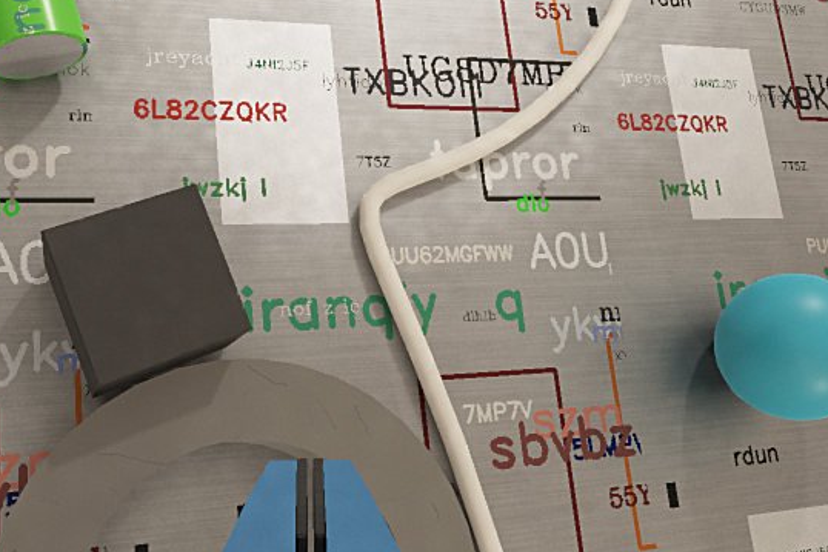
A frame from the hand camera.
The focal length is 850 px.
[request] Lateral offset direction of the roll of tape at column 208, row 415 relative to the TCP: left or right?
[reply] left
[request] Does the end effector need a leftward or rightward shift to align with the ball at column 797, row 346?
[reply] right
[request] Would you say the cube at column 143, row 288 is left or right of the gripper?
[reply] left
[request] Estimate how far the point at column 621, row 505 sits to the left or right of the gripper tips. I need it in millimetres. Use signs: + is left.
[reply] -90
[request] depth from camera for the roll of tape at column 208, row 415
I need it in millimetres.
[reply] 196
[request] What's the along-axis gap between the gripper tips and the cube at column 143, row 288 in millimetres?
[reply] 67
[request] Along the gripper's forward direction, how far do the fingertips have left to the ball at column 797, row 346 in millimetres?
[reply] 105
